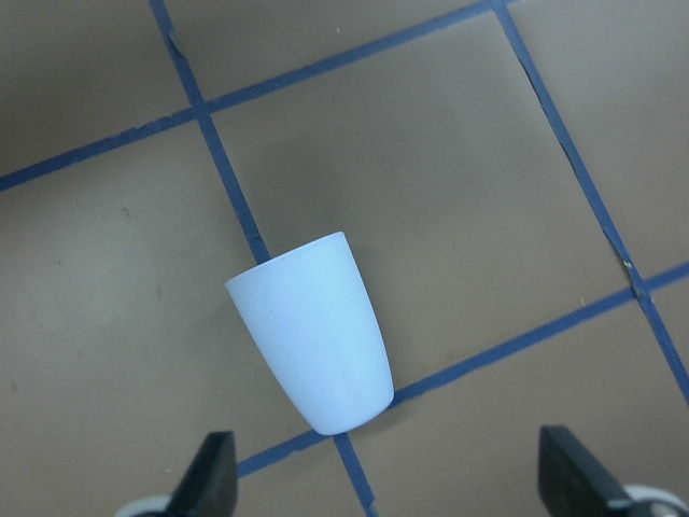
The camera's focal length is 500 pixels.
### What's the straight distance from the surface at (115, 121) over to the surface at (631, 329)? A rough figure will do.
39 cm

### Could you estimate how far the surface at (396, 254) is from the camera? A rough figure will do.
35 cm

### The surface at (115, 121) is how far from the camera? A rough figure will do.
35 cm

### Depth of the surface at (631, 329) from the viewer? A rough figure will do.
36 cm

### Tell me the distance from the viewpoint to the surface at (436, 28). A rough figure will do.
37 cm

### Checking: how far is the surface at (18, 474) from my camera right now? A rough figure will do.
32 cm

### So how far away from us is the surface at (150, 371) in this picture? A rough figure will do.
33 cm

